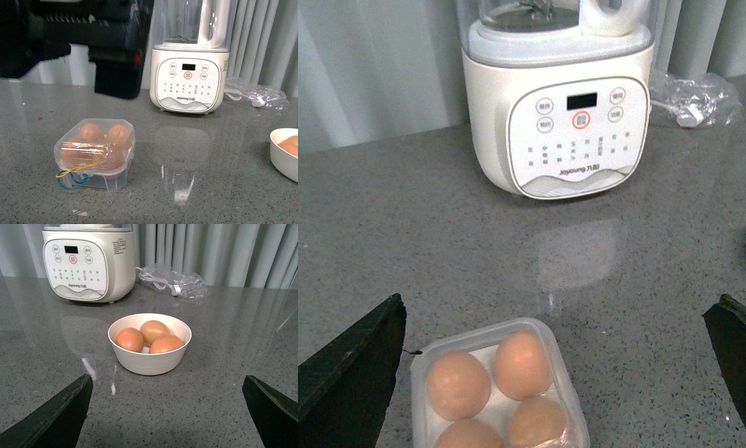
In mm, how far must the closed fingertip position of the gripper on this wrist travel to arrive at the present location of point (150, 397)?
134

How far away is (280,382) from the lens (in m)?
0.250

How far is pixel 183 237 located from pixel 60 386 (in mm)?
576

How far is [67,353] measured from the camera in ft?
0.988

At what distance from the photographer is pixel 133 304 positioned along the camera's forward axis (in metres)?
0.490

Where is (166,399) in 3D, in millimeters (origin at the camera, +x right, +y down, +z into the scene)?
(20, 74, 222)

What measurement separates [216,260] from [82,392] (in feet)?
2.217

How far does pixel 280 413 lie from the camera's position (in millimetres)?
75

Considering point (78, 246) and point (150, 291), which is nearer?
point (78, 246)

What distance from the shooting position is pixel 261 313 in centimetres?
45.9

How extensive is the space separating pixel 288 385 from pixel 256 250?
55.4 centimetres

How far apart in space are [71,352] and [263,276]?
682 mm

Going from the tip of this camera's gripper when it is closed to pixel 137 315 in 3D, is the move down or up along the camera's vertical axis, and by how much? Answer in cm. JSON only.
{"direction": "up", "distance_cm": 6.2}

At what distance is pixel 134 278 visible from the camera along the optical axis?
54.0 cm

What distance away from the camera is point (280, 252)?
0.615m

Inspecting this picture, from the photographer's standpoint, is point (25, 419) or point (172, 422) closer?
point (25, 419)

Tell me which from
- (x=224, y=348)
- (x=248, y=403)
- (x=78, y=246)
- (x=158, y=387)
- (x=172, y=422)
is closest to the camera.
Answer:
(x=248, y=403)

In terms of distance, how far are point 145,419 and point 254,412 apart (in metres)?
0.132

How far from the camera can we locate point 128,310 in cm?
46.1

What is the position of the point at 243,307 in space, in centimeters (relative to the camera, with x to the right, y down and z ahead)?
(25.2, -8.3, 49.5)

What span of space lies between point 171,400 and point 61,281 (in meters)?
0.378

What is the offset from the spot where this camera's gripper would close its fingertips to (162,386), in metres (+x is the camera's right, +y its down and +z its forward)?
(0.009, 0.040, 0.141)

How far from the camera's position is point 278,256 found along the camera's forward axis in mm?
622

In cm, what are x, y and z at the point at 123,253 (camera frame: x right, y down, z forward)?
(-6.2, -19.8, 43.4)

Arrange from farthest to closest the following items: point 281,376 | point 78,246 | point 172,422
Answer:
point 78,246 → point 281,376 → point 172,422

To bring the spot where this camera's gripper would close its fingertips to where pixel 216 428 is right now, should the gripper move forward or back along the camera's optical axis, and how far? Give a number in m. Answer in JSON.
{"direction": "forward", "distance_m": 0.091}

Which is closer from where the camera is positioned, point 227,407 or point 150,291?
point 227,407
